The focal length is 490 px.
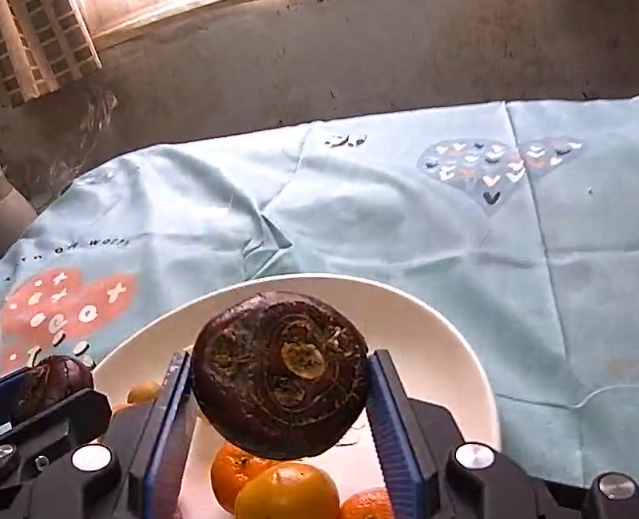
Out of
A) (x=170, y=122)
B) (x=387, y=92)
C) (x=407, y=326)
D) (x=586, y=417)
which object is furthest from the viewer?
(x=170, y=122)

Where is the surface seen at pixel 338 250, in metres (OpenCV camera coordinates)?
(0.015, -0.007, 0.385)

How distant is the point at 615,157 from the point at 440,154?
0.173 meters

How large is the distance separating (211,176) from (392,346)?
35.1cm

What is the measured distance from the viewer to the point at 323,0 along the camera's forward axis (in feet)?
2.993

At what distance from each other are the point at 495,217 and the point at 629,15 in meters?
0.780

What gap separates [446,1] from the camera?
2.823 feet

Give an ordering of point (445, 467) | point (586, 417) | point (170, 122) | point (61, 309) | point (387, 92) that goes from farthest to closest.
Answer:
point (170, 122) > point (387, 92) > point (61, 309) > point (586, 417) > point (445, 467)

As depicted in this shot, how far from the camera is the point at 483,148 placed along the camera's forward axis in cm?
45.2

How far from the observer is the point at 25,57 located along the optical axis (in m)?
0.896

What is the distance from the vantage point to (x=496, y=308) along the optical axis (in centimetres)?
29.3

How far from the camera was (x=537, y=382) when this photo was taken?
0.801 ft

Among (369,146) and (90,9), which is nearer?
(369,146)

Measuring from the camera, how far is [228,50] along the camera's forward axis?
3.357 ft

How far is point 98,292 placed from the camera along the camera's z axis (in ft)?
1.314

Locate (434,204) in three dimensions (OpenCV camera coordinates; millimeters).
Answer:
(94, -45, 395)

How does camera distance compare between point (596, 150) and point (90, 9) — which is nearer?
point (596, 150)

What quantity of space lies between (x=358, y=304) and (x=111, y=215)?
1.254 ft

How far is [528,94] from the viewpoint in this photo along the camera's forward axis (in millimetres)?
934

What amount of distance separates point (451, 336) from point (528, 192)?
0.179 m

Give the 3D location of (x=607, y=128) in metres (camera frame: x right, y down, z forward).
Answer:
(0.292, -0.128, 0.421)

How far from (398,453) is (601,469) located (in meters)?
0.174

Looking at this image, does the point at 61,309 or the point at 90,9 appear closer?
the point at 61,309
